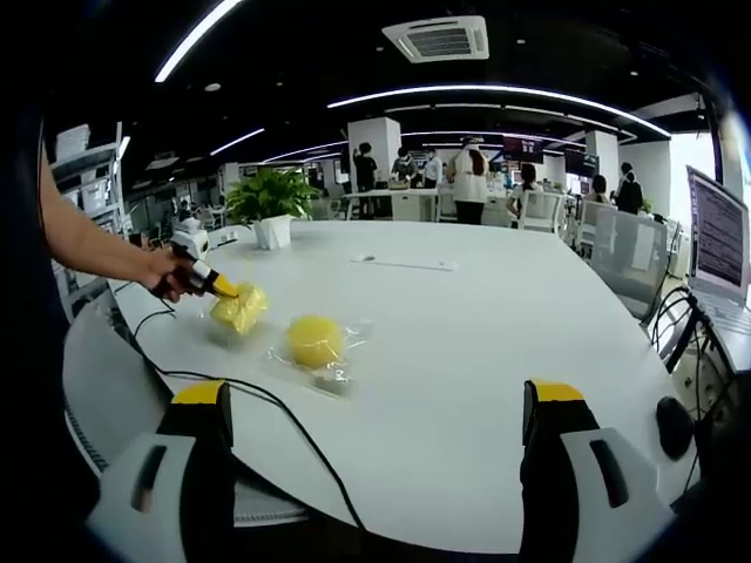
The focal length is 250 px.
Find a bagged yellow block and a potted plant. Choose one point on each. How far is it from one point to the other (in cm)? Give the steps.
Bagged yellow block: pixel (313, 340), depth ≈ 31.3 cm
Potted plant: pixel (271, 209), depth ≈ 85.3 cm
Offset in the image plane ≈ 46.6 cm
Depth offset = 85.3 - 31.3 = 54.0 cm
Distance = √(offset in the image plane² + depth offset²) = √(46.6² + 54.0²) = 71.3 cm
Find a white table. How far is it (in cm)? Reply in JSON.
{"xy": [469, 340], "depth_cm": 35.3}
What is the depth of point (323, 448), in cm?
19.6
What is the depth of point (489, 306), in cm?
44.7
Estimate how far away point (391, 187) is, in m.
3.678
